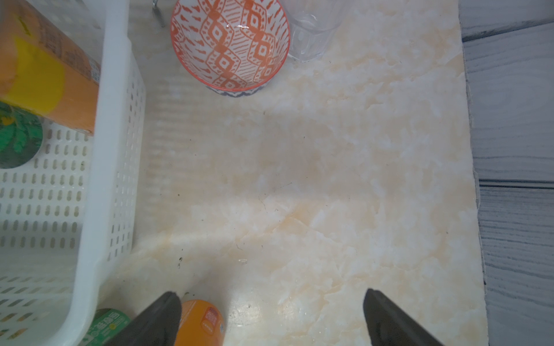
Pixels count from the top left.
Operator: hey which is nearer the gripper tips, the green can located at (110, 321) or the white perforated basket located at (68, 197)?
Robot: The green can
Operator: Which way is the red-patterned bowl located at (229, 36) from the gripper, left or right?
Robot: Left
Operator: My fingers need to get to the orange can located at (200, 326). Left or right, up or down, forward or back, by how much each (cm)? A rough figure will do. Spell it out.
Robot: Seven centimetres to the left, ten centimetres down and four centimetres forward
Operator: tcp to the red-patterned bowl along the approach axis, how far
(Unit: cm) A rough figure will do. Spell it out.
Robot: Twenty-two centimetres
